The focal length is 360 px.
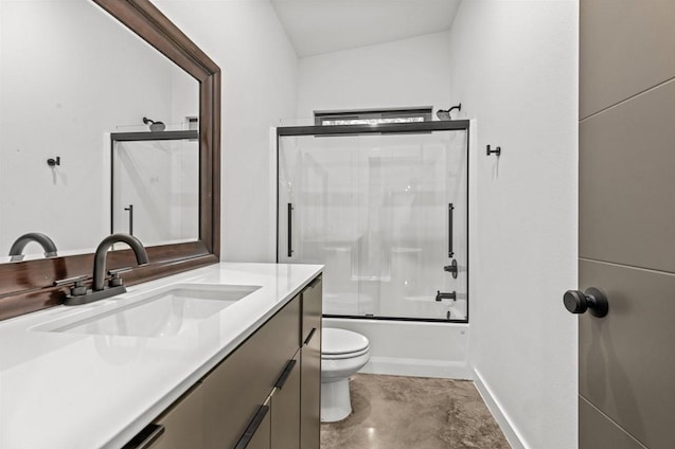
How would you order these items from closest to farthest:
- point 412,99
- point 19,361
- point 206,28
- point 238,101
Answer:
1. point 19,361
2. point 206,28
3. point 238,101
4. point 412,99

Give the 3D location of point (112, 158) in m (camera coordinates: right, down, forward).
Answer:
(-0.71, -0.21, 1.15)

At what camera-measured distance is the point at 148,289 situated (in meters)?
1.10

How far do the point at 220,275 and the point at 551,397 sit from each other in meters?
1.34

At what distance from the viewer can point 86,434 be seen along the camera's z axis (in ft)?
1.17

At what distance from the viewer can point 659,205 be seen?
0.73 m

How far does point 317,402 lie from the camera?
5.00 feet

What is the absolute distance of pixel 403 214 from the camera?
279 centimetres

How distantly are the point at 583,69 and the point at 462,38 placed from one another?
220cm

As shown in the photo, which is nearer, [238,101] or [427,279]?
[238,101]

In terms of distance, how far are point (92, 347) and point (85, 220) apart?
0.60 m

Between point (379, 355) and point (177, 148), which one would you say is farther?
point (379, 355)

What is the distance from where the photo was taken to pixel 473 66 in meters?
2.58

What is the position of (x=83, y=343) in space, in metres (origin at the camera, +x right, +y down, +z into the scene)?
(-0.43, 0.20, 0.62)

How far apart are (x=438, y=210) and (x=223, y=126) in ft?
5.44

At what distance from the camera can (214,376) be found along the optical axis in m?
0.61

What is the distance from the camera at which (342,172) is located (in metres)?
2.86

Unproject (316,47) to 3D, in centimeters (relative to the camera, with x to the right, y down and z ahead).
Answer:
(-20, -170, 347)

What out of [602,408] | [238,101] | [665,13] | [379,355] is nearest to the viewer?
[665,13]

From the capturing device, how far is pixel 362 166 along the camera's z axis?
2.83 metres

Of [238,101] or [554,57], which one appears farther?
[238,101]

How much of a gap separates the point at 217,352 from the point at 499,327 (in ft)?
5.94

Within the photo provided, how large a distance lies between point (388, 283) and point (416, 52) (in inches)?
88.6
